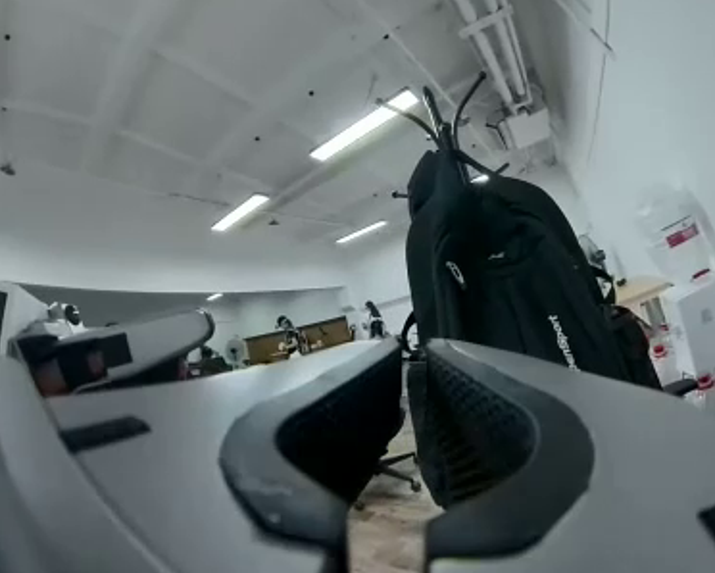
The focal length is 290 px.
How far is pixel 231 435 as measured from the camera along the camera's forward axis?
67mm

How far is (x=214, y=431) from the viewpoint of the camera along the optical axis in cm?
6.8

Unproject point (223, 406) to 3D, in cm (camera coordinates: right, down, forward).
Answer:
(-3.5, 3.3, 7.8)

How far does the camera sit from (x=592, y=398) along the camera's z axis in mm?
63

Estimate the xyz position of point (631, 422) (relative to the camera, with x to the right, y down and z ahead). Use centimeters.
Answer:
(6.0, 3.7, 5.0)

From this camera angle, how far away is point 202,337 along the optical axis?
0.656ft

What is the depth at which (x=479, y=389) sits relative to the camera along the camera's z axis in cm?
8.6

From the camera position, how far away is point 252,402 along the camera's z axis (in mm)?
80

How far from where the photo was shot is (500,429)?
78 millimetres

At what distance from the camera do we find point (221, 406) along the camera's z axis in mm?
78

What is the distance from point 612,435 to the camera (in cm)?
5.0

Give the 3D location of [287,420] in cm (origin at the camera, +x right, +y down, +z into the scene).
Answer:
(-1.7, 3.3, 7.3)
